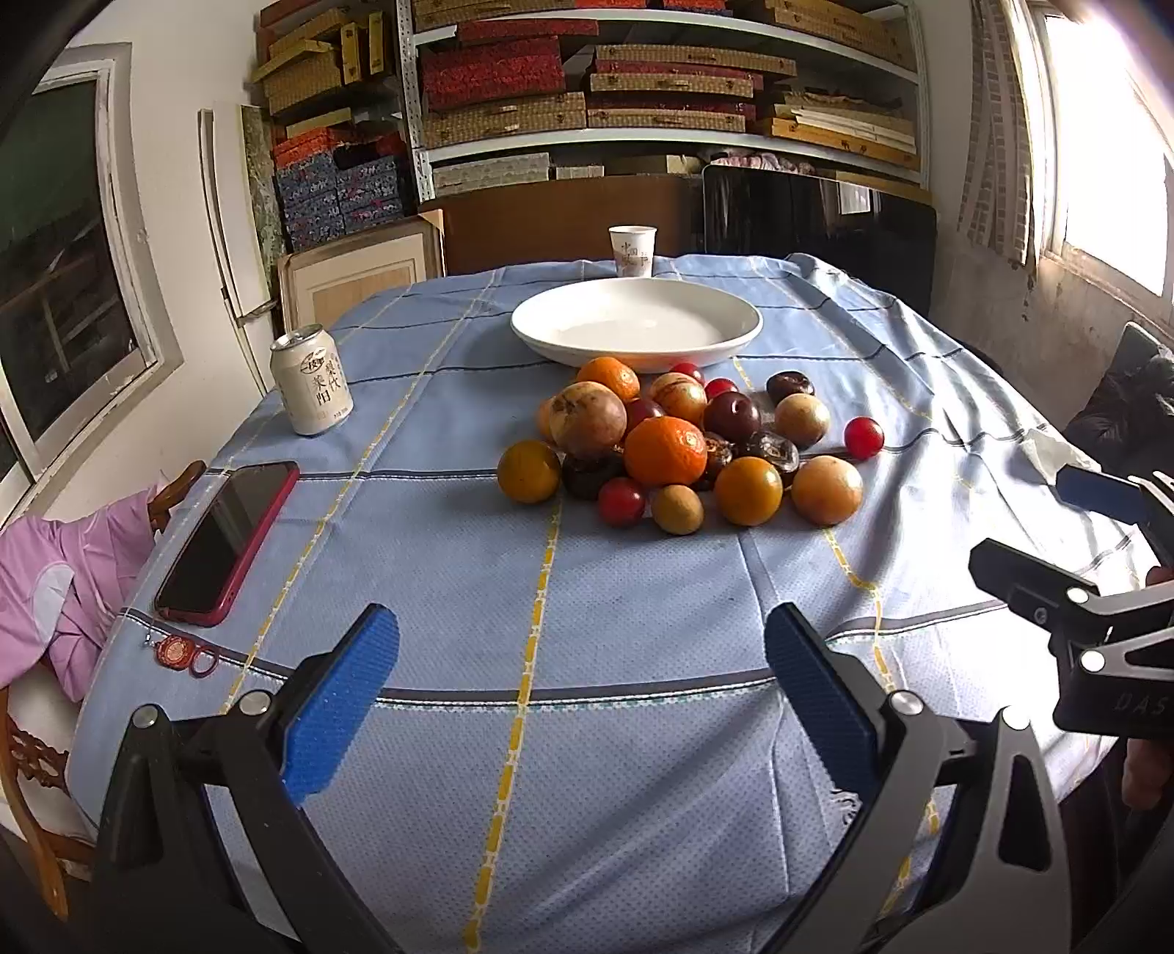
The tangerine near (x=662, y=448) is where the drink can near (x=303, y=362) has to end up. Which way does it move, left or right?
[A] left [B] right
B
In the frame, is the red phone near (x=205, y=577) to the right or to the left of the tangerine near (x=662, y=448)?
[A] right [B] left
B
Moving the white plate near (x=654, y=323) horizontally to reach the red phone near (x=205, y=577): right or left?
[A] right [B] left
B
